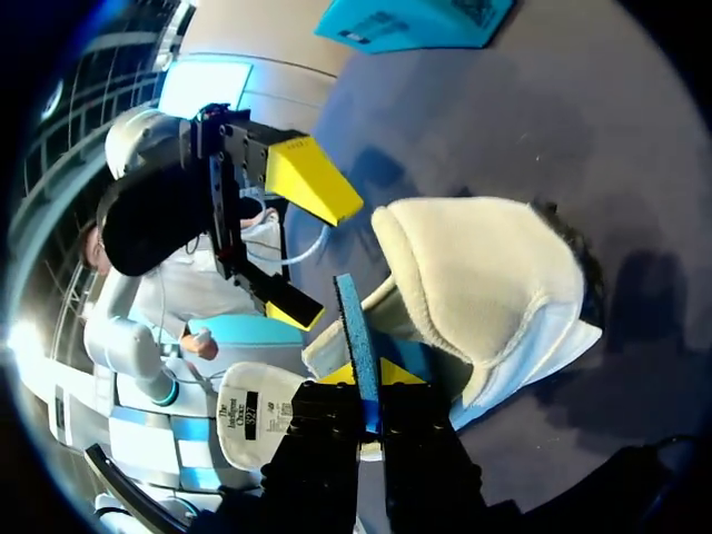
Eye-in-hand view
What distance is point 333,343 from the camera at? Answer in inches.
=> 4.8 in
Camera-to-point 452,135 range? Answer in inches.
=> 7.1 in
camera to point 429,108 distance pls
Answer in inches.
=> 8.1 in
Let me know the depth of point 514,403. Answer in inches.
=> 4.7 in
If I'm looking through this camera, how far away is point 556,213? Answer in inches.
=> 4.2 in
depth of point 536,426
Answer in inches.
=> 3.9 in
